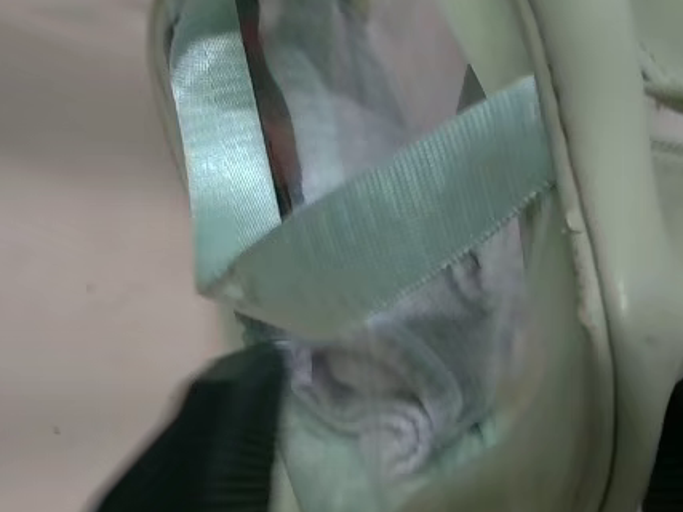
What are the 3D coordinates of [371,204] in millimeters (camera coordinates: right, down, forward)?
(5, -8, 98)

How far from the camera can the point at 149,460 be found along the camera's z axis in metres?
0.070

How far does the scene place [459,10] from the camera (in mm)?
96

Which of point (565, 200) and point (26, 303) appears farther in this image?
point (26, 303)

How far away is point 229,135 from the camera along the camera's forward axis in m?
0.178

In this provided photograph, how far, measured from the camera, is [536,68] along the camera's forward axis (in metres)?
0.082

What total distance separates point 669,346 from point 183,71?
0.152 meters

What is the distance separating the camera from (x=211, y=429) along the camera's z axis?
0.073m

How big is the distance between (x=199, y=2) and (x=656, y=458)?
16.8 cm

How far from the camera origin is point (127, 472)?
70mm

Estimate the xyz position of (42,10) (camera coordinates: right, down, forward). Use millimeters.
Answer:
(-133, -110, 297)

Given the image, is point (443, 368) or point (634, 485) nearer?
point (634, 485)

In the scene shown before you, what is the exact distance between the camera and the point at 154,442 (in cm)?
7.3

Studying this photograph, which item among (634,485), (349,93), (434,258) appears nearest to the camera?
(634,485)

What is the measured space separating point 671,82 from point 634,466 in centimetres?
6.2

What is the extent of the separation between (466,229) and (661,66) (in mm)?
50

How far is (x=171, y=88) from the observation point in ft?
0.599

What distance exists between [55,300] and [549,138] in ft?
0.562

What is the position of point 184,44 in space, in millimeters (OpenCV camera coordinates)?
(-43, -59, 183)

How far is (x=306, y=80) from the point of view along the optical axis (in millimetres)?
187

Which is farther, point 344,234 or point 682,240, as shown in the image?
point 344,234

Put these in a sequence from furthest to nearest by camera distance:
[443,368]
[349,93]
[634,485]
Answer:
[349,93]
[443,368]
[634,485]
